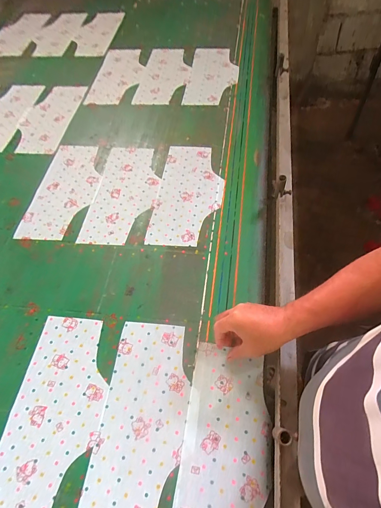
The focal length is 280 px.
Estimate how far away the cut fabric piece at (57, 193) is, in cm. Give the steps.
Edge pixels: (90, 146), (41, 240)
Real size ≈ 27.7 cm
Size in the image = √((90 − 41)² + (240 − 146)²) = 106 px
Distance = focal length × real size ÷ size in the image = 280 × 27.7 ÷ 106 = 73.2 cm
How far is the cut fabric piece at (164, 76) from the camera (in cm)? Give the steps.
Edge pixels: (177, 49), (155, 105)
Real size ≈ 20.5 cm
Size in the image = √((177 − 155)² + (105 − 49)²) = 60 px
Distance = focal length × real size ÷ size in the image = 280 × 20.5 ÷ 60 = 95.7 cm
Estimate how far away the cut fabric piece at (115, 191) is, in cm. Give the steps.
Edge pixels: (142, 148), (106, 244)
Real size ≈ 26.6 cm
Size in the image = √((142 − 106)² + (244 − 148)²) = 103 px
Distance = focal length × real size ÷ size in the image = 280 × 26.6 ÷ 103 = 72.3 cm
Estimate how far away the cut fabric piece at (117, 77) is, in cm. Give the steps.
Edge pixels: (84, 104), (140, 50)
Real size ≈ 27.2 cm
Size in the image = √((140 − 84)² + (104 − 50)²) = 78 px
Distance = focal length × real size ÷ size in the image = 280 × 27.2 ÷ 78 = 97.6 cm
